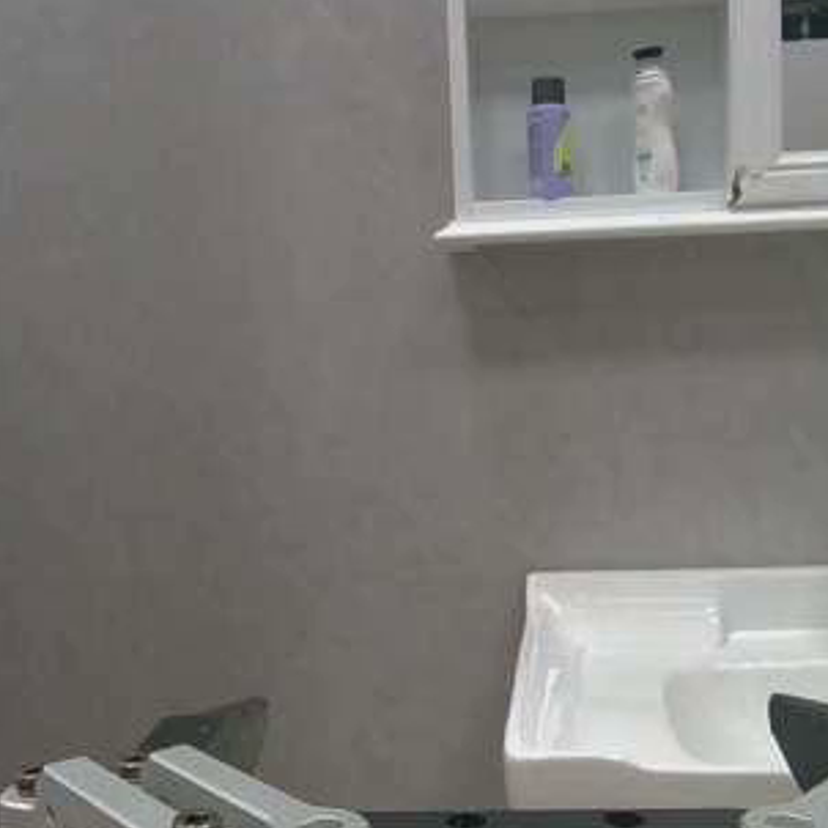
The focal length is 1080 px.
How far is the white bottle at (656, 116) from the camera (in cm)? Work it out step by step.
True size: about 14.3 cm
Edges: (656, 47), (656, 193)
Size in pixels = 193 - 47 = 146 px
Distance = focal length * true size / size in pixels = 1080 * 14.3 / 146 = 105.8 cm
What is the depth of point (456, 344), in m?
1.18
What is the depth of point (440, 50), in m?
1.15
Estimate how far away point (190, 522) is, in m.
1.24
